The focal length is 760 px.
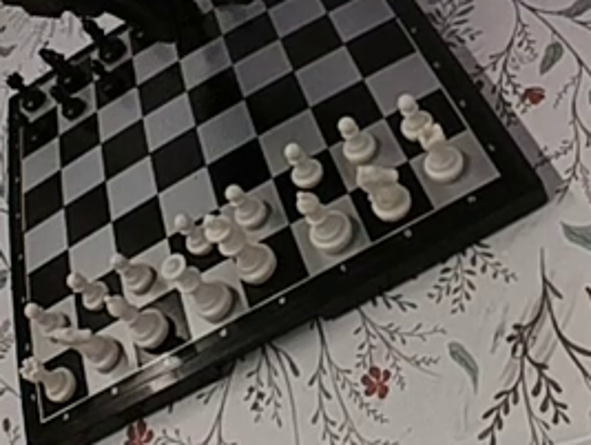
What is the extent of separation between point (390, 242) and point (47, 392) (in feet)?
0.607

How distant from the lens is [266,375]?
340 millimetres

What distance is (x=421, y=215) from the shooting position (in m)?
0.327

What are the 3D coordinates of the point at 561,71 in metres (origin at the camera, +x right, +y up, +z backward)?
(0.132, 0.076, -0.355)

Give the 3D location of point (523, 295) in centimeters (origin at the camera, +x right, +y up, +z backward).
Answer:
(9.5, -3.1, -30.5)

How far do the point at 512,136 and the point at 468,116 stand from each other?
0.081ft

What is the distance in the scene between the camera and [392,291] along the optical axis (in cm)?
33.4

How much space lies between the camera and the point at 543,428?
0.898ft

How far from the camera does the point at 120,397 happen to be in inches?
13.71

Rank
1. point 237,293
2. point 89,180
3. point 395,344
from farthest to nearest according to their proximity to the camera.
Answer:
1. point 89,180
2. point 237,293
3. point 395,344

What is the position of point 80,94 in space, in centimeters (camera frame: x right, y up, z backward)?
(-14.6, 8.3, -49.0)

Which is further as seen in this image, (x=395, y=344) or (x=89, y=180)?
(x=89, y=180)

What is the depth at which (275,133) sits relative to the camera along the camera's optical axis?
1.285 feet

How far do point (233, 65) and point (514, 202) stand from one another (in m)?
0.197

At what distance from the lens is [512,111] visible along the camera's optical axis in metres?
0.357

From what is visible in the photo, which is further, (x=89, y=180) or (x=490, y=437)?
(x=89, y=180)

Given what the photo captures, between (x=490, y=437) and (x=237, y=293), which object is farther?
(x=237, y=293)

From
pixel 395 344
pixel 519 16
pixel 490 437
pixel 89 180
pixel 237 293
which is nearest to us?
pixel 490 437

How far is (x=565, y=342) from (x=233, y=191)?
0.163m

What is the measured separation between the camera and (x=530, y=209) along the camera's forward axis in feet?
1.051

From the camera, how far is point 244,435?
329mm

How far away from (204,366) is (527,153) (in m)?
0.179

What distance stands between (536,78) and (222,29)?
200mm
